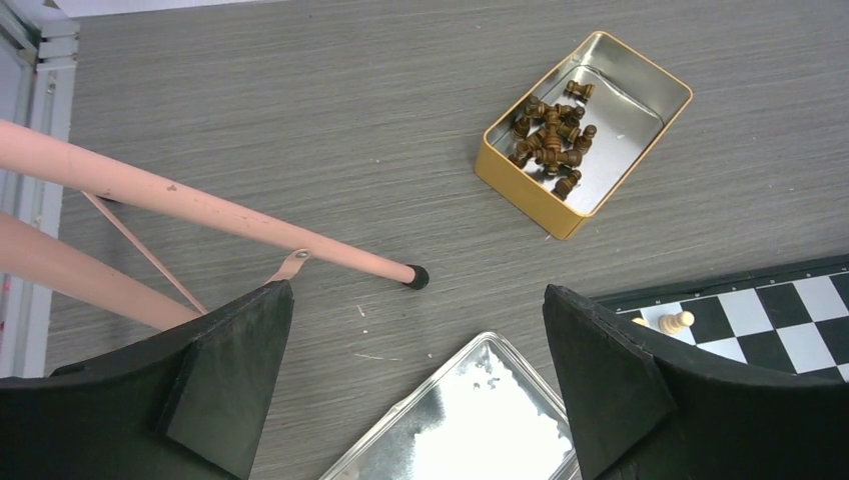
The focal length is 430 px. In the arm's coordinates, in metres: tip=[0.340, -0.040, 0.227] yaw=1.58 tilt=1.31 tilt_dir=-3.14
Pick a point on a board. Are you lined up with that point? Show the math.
Board: pixel (770, 312)
Going straight down, the gripper lands at: (407, 378)
Offset right in the image ≈ 0.301 m
Offset up in the image ≈ 0.051 m
Image right, in the arm's axes = (cos(yaw), sin(yaw)) = (cos(1.58), sin(1.58)) = (-0.009, 1.000)
Image up, in the arm's axes = (-sin(yaw), cos(yaw)) = (-1.000, -0.009)
Move = offset right * image right + offset up * image up = 0.301 * (-0.009, 1.000) + 0.051 * (-1.000, -0.009) = (-0.054, 0.301) m
Goal = tip + move = (0.340, -0.040) + (-0.054, 0.301) = (0.286, 0.261) m
Length of the move = sqrt((-0.054)^2 + 0.301^2) = 0.306 m
Lined up (within 0.02 m)? 0.306 >= 0.02, so no
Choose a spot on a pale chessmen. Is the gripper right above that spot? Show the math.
Pale chessmen: pixel (676, 322)
Going straight down, the gripper lands at: (407, 378)
Offset right in the image ≈ 0.205 m
Offset up in the image ≈ 0.037 m
Image right, in the arm's axes = (cos(yaw), sin(yaw)) = (cos(1.58), sin(1.58)) = (-0.009, 1.000)
Image up, in the arm's axes = (-sin(yaw), cos(yaw)) = (-1.000, -0.009)
Move = offset right * image right + offset up * image up = 0.205 * (-0.009, 1.000) + 0.037 * (-1.000, -0.009) = (-0.039, 0.205) m
Goal = tip + move = (0.340, -0.040) + (-0.039, 0.205) = (0.301, 0.165) m
Length of the move = sqrt((-0.039)^2 + 0.205^2) = 0.209 m
Lined up (within 0.02 m)? 0.209 >= 0.02, so no
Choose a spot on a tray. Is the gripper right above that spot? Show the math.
Tray: pixel (641, 97)
Going straight down, the gripper lands at: (407, 378)
Offset right in the image ≈ 0.242 m
Offset up in the image ≈ 0.285 m
Image right, in the arm's axes = (cos(yaw), sin(yaw)) = (cos(1.58), sin(1.58)) = (-0.009, 1.000)
Image up, in the arm's axes = (-sin(yaw), cos(yaw)) = (-1.000, -0.009)
Move = offset right * image right + offset up * image up = 0.242 * (-0.009, 1.000) + 0.285 * (-1.000, -0.009) = (-0.287, 0.239) m
Goal = tip + move = (0.340, -0.040) + (-0.287, 0.239) = (0.053, 0.199) m
Length of the move = sqrt((-0.287)^2 + 0.239^2) = 0.373 m
Lined up (within 0.02 m)? 0.373 >= 0.02, so no
